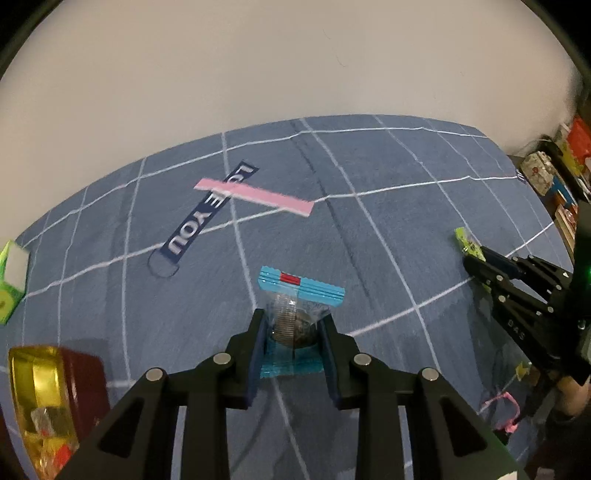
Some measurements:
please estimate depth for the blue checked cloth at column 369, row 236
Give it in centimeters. 19.7cm
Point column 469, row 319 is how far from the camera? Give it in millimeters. 156mm
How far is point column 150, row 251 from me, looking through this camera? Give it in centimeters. 19.1cm
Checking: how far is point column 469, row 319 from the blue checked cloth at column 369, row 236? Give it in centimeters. 12.7cm
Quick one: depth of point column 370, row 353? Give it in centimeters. 14.9cm
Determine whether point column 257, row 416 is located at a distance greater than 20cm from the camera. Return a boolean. False
